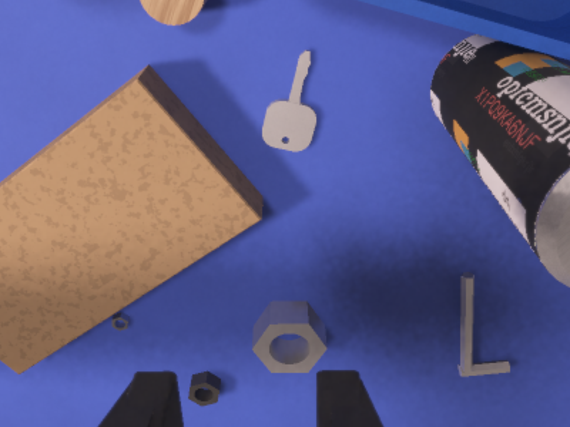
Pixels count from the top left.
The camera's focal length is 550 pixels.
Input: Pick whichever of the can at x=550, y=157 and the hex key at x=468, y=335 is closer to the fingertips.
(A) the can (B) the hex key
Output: A
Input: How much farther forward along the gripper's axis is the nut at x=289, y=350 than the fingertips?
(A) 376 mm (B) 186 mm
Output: B
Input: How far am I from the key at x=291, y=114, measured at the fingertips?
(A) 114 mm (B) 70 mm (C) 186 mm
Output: C
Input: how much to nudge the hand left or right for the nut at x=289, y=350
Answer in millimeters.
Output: right: 9 mm
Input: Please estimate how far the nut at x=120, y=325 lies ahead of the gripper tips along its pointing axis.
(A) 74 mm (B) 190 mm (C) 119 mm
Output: B
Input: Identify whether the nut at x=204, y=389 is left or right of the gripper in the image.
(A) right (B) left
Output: B
